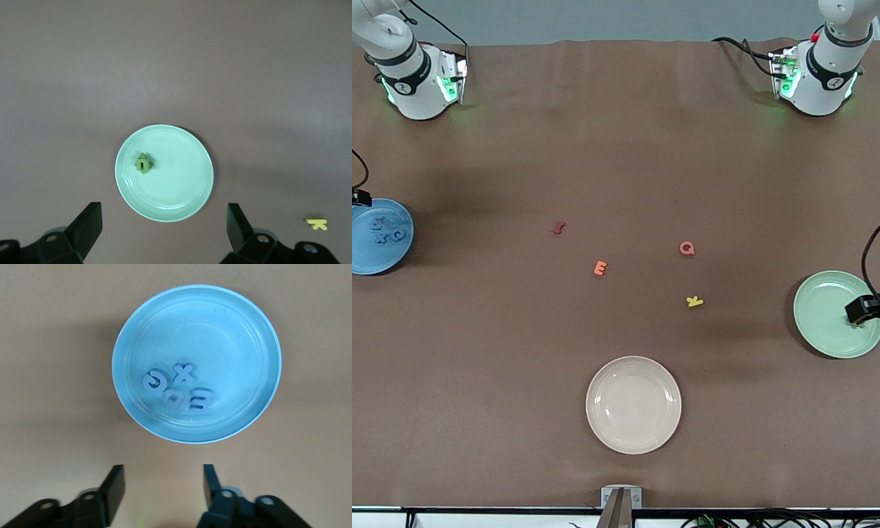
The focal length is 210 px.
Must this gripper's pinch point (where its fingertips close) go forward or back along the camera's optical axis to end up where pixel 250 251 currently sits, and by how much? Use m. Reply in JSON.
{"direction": "back", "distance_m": 0.070}

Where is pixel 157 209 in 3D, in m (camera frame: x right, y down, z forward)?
(-0.044, 0.159, 0.448)

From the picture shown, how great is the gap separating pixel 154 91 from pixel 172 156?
13.6 cm

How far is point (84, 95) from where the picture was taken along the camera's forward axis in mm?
457

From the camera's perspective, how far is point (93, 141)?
467mm

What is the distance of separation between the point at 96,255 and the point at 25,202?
213 millimetres

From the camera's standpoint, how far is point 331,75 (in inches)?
15.07

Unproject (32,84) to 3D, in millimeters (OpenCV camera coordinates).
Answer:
(-326, -112, 472)

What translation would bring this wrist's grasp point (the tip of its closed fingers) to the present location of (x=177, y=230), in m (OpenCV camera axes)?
(0.011, 0.147, 0.297)

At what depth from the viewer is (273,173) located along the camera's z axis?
1.369ft

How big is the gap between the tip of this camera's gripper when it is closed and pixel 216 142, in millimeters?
281

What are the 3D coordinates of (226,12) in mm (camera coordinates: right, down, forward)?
(91, -228, 397)

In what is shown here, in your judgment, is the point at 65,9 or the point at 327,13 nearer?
the point at 327,13

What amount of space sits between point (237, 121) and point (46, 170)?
1.455 ft

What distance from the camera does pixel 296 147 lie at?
40.5cm

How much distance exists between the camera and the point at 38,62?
1.523 ft

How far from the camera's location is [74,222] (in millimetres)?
119

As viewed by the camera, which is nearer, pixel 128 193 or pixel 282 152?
pixel 282 152

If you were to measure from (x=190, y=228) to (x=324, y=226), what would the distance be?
263mm

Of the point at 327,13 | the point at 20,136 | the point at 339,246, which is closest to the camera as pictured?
the point at 327,13

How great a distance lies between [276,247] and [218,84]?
35.0cm

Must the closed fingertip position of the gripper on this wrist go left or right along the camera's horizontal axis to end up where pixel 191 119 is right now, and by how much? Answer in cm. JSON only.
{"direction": "right", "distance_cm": 3.7}

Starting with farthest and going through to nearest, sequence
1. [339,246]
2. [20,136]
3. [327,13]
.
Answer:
[20,136] → [339,246] → [327,13]

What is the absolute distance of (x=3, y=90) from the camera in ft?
1.588

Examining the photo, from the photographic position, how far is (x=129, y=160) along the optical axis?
45.0 centimetres

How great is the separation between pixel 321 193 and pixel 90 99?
0.505 meters
